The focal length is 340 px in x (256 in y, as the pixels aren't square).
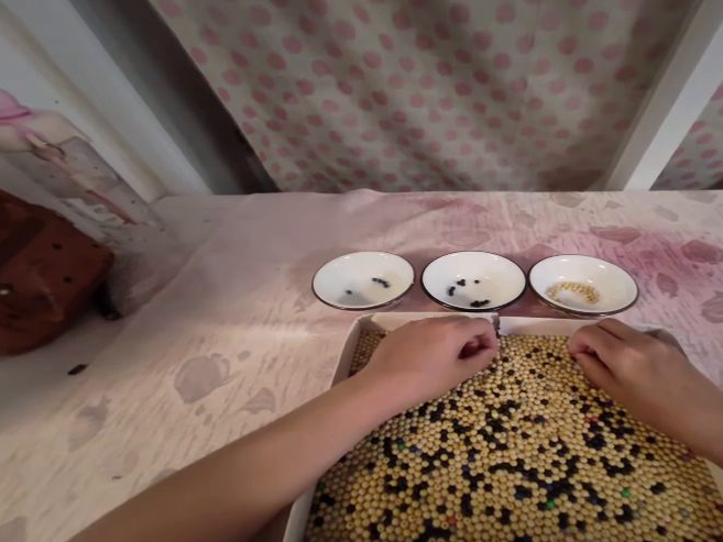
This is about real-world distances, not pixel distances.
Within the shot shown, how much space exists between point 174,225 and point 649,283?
68.2 centimetres

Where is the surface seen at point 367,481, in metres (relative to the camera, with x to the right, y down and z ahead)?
(0.004, 0.212, 0.245)

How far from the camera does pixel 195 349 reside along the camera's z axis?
1.297ft

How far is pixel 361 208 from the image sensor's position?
0.58 meters

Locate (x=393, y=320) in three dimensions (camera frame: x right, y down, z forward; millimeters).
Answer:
(34, 68, 348)

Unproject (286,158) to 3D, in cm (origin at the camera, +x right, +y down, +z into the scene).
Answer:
(-13.8, -29.3, 76.3)

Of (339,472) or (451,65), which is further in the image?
(451,65)

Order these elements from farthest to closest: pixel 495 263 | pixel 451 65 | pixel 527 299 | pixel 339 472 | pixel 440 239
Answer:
pixel 451 65, pixel 440 239, pixel 495 263, pixel 527 299, pixel 339 472

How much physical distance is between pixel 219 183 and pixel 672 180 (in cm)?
92.7

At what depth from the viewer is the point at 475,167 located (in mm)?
652

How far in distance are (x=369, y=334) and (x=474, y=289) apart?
0.455ft

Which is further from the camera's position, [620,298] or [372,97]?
[372,97]

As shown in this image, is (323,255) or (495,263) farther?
(323,255)

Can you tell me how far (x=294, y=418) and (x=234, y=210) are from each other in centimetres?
49.3

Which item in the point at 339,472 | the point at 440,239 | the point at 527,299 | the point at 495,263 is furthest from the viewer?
the point at 440,239

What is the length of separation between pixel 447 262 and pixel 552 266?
0.12 meters

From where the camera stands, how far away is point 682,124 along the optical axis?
16.95 inches

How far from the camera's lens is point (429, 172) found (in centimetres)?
70.1

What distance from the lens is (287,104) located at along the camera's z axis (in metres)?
0.65

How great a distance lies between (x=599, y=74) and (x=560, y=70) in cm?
5.7

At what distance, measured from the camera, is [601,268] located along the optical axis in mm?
330

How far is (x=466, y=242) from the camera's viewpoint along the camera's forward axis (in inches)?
18.43

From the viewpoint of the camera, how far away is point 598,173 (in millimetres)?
634
